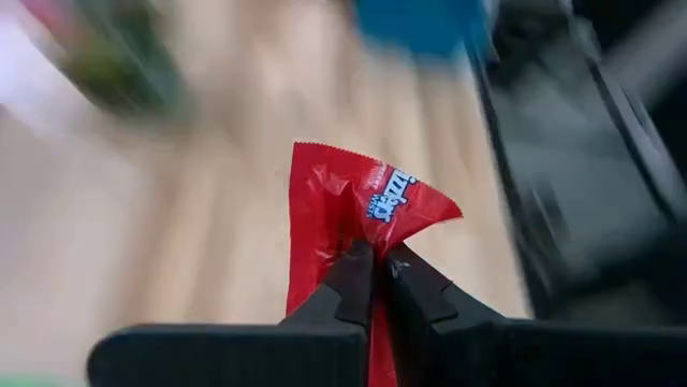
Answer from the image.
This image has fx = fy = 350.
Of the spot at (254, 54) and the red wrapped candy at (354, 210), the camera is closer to the red wrapped candy at (354, 210).
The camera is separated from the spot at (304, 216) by 4.3 inches.
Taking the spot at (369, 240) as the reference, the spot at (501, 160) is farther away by 15.4 inches.
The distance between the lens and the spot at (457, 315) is 2.4 inches.
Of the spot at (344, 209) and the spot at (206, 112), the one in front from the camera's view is the spot at (344, 209).
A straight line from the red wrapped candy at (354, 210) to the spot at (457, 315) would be 1.9 inches long.
